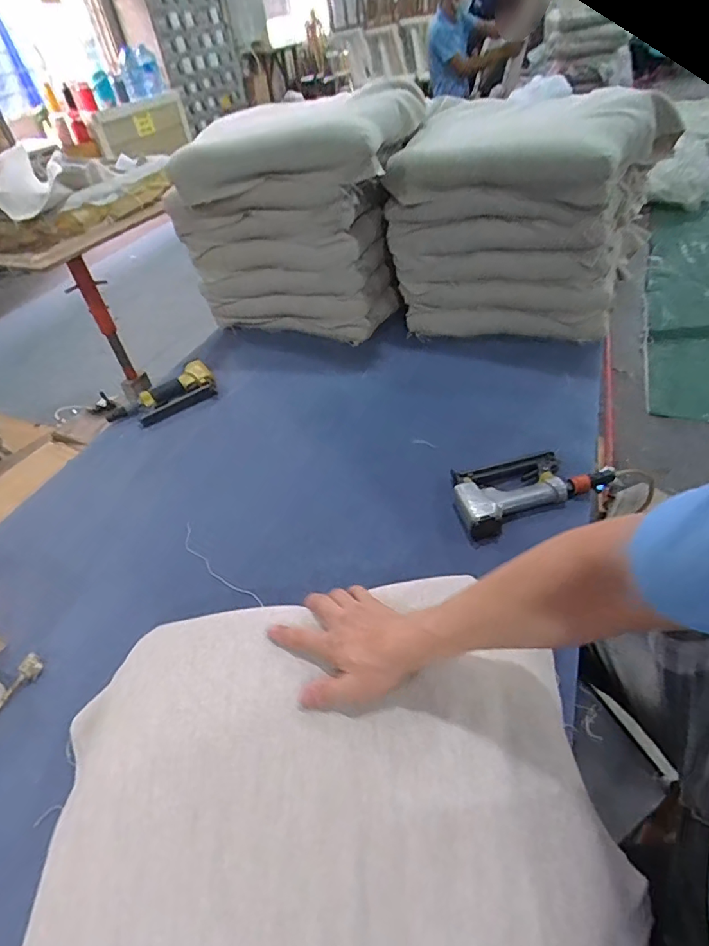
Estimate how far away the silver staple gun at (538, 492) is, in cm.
81.9
